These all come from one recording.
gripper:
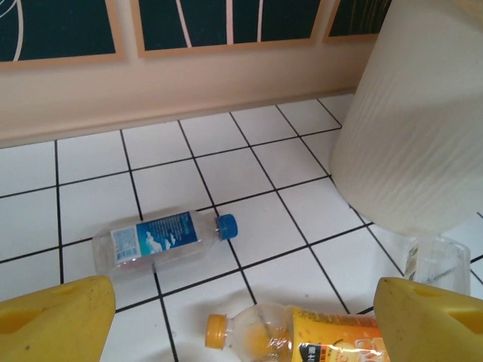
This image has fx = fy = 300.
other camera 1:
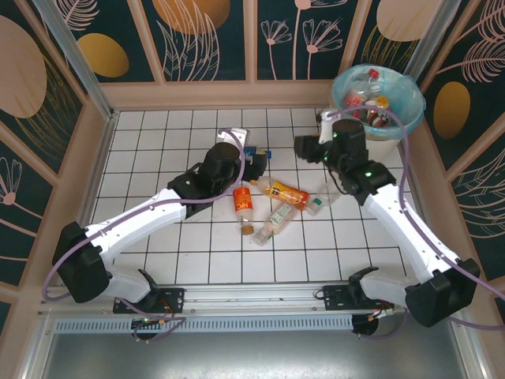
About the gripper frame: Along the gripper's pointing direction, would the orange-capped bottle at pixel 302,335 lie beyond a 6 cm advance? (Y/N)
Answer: Y
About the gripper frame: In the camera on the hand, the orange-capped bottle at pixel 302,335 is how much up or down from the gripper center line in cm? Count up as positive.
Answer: -17.3
